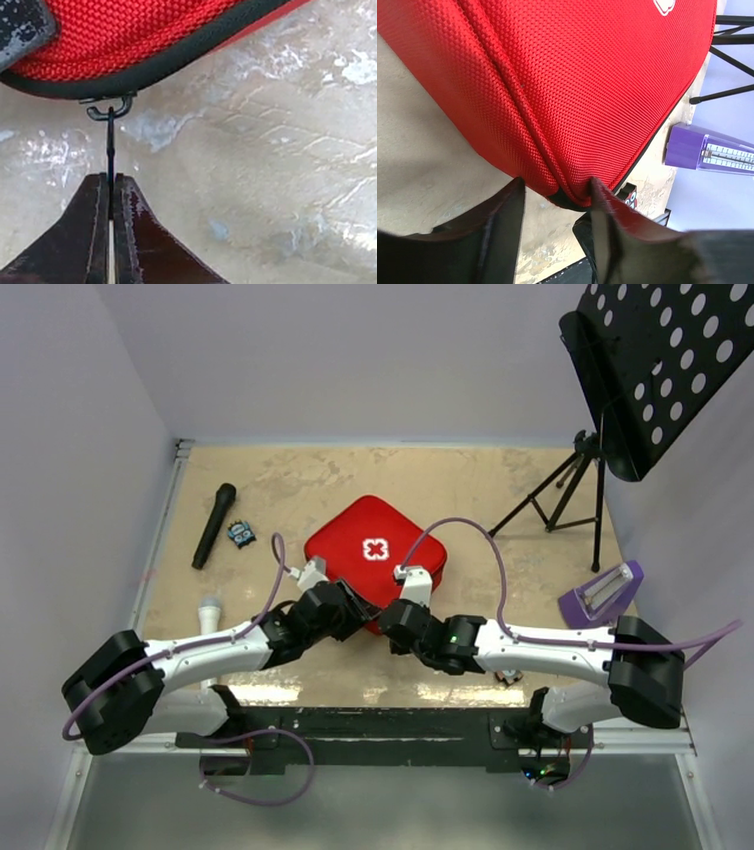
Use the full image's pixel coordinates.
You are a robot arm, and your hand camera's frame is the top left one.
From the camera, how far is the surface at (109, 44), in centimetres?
12.0
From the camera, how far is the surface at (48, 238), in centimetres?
9.7
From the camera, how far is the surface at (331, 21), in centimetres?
20.8
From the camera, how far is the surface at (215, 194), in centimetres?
22.0
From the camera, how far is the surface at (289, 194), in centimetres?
21.8
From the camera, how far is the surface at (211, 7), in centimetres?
11.8
